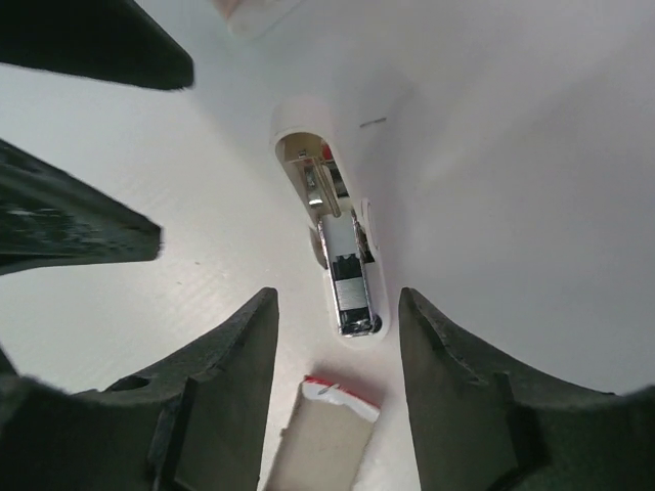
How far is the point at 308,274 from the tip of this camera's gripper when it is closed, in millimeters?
61

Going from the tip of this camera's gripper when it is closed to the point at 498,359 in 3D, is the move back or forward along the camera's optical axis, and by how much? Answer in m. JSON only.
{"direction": "back", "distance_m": 0.063}

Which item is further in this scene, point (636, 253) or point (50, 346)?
point (50, 346)

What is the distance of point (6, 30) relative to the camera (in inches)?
5.63

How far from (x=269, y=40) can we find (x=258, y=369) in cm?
16.9

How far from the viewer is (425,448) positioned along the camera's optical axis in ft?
0.338

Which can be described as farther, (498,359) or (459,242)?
(459,242)

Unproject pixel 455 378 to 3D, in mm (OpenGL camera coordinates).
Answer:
(23, -23, -76)

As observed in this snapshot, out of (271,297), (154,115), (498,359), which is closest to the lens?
(498,359)

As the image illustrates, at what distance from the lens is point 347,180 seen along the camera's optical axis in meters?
0.157

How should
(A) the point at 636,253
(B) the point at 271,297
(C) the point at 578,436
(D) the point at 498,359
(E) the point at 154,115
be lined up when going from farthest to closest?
(E) the point at 154,115 → (A) the point at 636,253 → (B) the point at 271,297 → (D) the point at 498,359 → (C) the point at 578,436

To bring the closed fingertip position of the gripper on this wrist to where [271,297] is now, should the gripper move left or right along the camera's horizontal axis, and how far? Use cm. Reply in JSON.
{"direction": "left", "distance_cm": 2.0}

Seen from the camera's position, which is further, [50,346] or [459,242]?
[50,346]

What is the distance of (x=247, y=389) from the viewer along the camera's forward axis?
3.76 inches

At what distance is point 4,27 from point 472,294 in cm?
19.6

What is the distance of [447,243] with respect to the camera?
0.195 m

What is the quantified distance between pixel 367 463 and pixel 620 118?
18.8 centimetres

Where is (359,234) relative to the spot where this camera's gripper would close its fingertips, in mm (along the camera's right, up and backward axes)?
(10, 22, -41)

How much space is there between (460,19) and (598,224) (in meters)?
0.108

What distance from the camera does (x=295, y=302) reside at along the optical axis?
21.0cm

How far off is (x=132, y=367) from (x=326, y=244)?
12.5 centimetres

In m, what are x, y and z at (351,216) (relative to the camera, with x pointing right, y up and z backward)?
(0.010, 0.012, -0.187)

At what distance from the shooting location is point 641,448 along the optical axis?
34 millimetres

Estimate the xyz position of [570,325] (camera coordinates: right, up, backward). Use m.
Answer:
(0.104, -0.034, -0.183)

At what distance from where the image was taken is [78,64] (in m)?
0.153

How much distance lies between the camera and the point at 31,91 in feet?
0.804

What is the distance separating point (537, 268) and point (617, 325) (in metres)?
0.040
